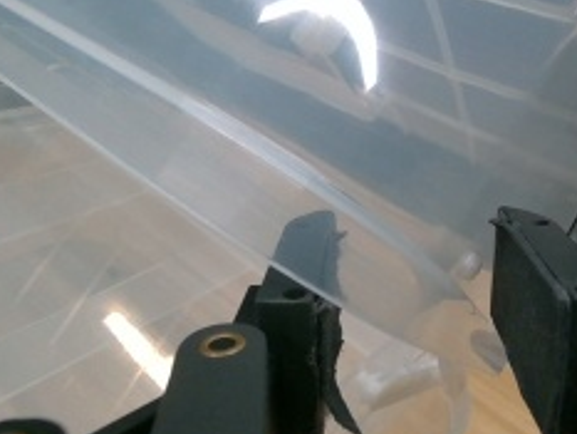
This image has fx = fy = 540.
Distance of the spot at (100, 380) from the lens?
It's about 32.5 centimeters away.

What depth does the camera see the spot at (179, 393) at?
The spot at (179, 393) sits about 6.8 centimeters away.

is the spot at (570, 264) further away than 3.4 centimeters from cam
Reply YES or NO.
YES

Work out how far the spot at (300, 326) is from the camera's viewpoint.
The depth is 8.1 centimeters.

